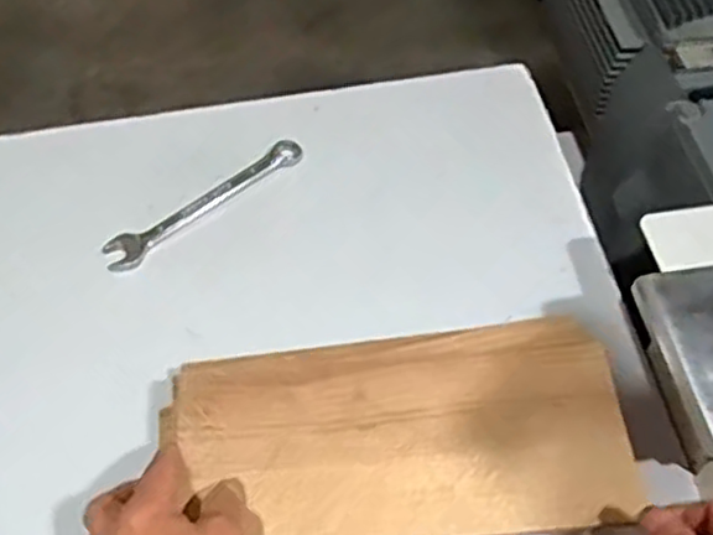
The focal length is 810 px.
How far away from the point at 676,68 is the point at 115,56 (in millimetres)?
1709

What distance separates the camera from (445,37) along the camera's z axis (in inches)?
89.78

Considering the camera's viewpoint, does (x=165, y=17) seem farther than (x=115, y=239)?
Yes

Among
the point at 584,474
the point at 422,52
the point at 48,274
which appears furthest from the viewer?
the point at 422,52

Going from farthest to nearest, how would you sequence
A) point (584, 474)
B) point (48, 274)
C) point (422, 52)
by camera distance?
point (422, 52)
point (48, 274)
point (584, 474)

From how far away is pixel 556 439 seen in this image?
53.2 centimetres

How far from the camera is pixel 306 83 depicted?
2248 mm

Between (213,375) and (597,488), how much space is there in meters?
0.268

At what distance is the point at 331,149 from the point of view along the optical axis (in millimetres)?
764

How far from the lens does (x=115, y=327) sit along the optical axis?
662mm

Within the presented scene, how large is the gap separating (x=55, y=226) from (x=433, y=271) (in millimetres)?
340

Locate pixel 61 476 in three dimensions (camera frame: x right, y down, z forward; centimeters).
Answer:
(-21.6, 15.3, 59.2)

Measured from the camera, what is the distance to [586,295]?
65.1 cm

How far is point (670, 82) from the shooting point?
716 millimetres

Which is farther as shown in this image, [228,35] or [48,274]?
[228,35]

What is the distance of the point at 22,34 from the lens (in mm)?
2264

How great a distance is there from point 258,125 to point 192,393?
1.023ft

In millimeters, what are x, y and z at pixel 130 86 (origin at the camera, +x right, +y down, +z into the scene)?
(-572, -459, 2075)

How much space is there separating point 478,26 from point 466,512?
1.922m

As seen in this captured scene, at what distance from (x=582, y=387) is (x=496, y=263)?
19.2cm

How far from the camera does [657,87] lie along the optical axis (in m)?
0.737

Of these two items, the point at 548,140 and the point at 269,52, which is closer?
the point at 548,140

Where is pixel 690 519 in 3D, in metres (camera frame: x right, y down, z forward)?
(0.202, 0.152, 0.485)
